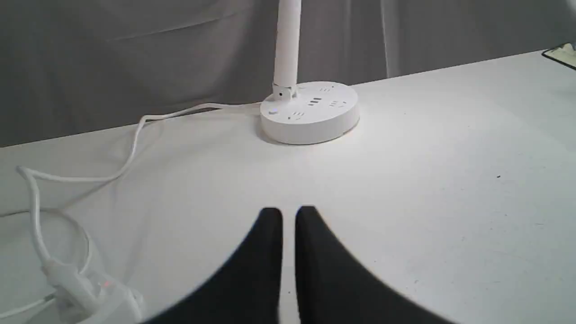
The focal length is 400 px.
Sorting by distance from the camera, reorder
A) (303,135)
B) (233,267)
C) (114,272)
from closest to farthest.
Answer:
(233,267) → (114,272) → (303,135)

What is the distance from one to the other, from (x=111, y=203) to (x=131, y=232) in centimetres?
7.4

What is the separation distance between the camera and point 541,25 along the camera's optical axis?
4.418ft

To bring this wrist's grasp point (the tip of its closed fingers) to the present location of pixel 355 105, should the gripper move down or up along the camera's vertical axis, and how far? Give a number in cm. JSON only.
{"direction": "up", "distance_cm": 7.5}

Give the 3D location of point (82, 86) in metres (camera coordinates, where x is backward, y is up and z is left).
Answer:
(-1.276, 0.162, 0.629)

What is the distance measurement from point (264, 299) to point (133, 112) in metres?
1.34

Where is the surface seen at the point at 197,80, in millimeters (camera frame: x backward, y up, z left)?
(-1274, 182, 270)

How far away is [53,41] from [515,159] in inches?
49.08

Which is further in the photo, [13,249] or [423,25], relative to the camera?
[423,25]

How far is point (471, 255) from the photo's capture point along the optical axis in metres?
0.35

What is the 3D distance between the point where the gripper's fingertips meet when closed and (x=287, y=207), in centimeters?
31.9

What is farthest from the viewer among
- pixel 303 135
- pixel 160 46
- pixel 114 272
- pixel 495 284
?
pixel 160 46

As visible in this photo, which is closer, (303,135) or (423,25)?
(303,135)

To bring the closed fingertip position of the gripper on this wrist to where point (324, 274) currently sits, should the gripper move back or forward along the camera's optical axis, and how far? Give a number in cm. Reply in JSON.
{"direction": "back", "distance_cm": 4.3}

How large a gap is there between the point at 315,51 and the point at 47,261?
1.04 meters

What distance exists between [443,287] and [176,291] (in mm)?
223

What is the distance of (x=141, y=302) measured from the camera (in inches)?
13.87

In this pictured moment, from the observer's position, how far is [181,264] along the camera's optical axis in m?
0.39

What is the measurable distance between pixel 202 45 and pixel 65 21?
39.4 centimetres

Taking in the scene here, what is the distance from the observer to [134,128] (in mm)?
675

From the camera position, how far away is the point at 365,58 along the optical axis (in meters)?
1.30

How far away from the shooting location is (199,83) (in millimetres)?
1279

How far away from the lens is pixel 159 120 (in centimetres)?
69.8

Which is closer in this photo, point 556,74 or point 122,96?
point 556,74

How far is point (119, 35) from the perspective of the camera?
1203 mm

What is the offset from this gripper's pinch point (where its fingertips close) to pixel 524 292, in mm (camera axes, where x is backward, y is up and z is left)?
(-186, -87, -180)

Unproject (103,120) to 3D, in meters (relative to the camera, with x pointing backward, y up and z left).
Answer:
(-1.328, 0.057, 0.585)
